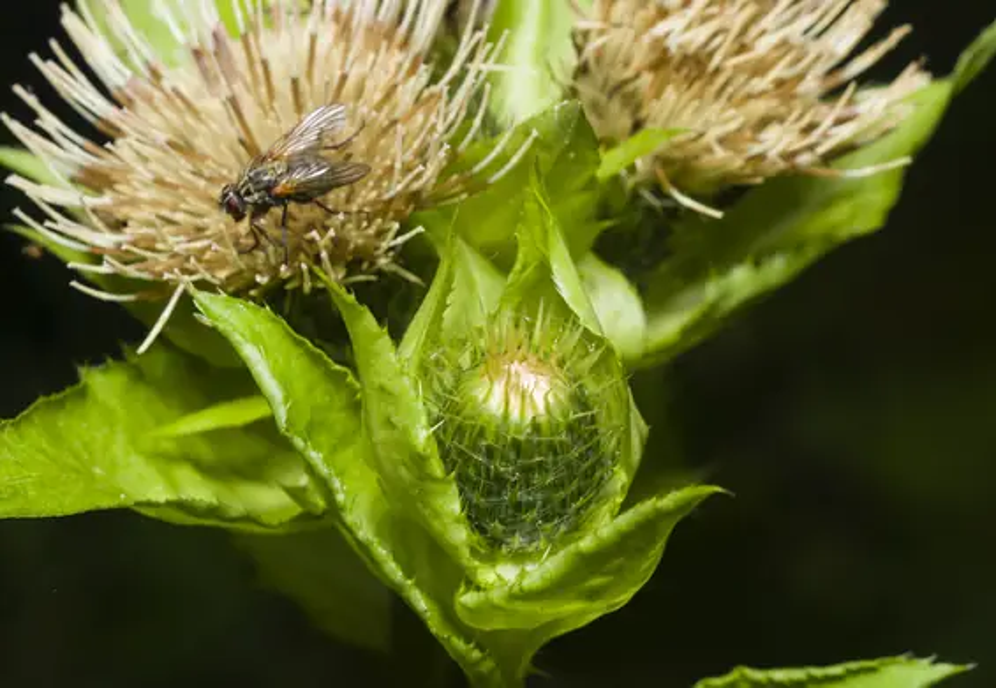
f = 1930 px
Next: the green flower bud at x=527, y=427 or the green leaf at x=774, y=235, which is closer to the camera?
green flower bud
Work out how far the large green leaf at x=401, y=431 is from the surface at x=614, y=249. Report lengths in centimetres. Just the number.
3.0
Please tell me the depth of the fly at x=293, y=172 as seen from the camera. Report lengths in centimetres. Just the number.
11.0
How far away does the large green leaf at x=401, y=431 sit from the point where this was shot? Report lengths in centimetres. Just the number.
10.1
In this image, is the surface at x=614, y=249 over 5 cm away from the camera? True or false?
true
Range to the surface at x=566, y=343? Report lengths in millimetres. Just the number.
106
